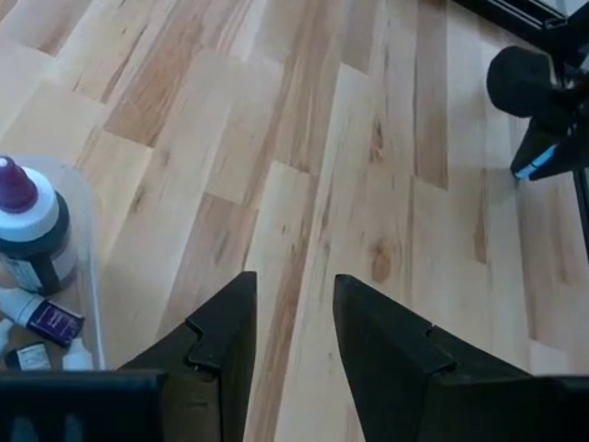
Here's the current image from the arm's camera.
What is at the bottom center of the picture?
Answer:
Two black gripper fingers
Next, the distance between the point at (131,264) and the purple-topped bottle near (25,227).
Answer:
About 10.8 cm
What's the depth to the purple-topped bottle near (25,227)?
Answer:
About 14.8 cm
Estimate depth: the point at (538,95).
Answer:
About 35.3 cm
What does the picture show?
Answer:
A black gripper is above a wood-plank surface, with a clear container of small bottles and tubes on the left and black equipment at the upper right.
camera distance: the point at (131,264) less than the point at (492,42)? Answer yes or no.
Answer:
Yes
